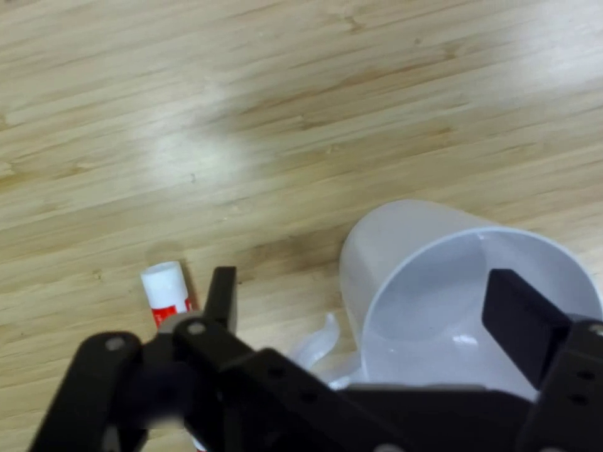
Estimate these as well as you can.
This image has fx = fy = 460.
In this picture, how far from the camera is the surface at (581, 242) (cm)? About 23 cm.
Next: the surface at (141, 262) or the surface at (321, 387), which is closer to the camera? The surface at (321, 387).
Tell me how far it is between the handle seen at (318, 341) and the surface at (581, 242). (Unit: cm) About 14 cm.
Find the distance between the handle seen at (318, 341) and the camera. (Unit: cm) About 24 cm.
Say how far the surface at (321, 387) is from the surface at (534, 178). (Unit: cm) About 18 cm.
how far away is the surface at (410, 161) from the camera in this shot
(Unit: cm) About 22 cm.
